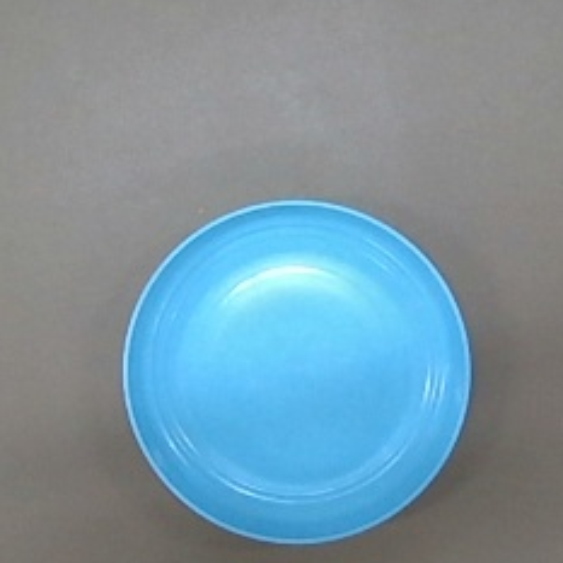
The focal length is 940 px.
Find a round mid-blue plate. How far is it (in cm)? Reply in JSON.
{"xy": [295, 341], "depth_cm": 55.2}
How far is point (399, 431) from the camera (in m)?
0.549
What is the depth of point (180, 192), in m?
0.554
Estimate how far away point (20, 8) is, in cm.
55.0
